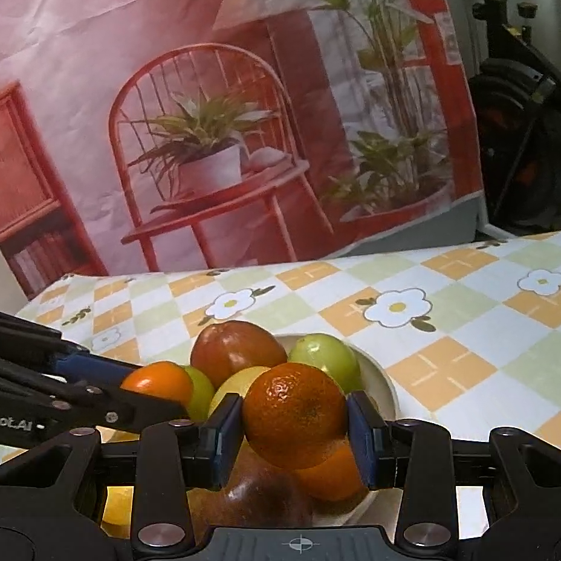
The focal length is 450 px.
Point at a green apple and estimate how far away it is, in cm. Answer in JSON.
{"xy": [321, 350], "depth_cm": 26.7}
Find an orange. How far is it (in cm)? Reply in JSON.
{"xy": [294, 410], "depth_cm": 13.0}
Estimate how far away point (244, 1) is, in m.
0.838
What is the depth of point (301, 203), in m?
1.079
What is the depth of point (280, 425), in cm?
12.9
